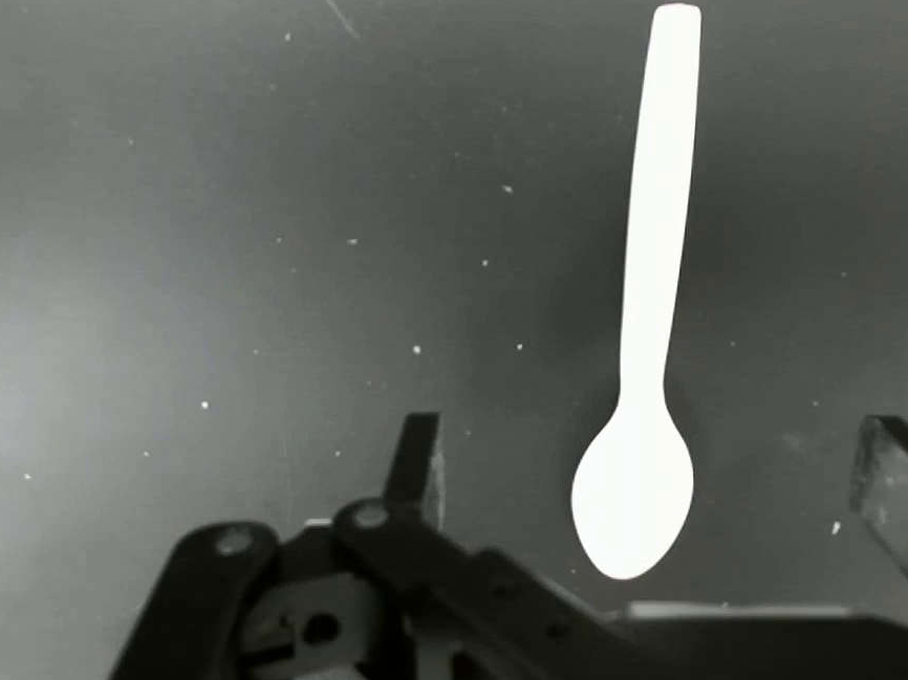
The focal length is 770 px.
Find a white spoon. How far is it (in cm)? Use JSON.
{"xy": [655, 285], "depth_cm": 19.0}
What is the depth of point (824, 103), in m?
0.177
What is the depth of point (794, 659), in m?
0.089
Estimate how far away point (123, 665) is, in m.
0.085
